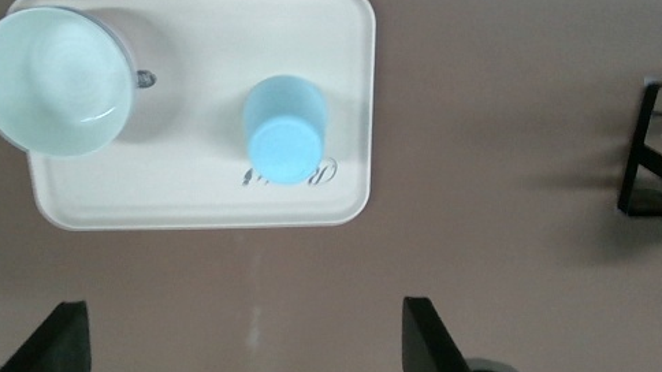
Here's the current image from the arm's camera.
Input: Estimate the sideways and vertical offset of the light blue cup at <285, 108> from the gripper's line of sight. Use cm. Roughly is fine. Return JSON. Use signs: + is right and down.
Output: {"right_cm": 1, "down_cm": -4}
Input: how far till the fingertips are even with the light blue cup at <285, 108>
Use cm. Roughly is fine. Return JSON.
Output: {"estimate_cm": 24}
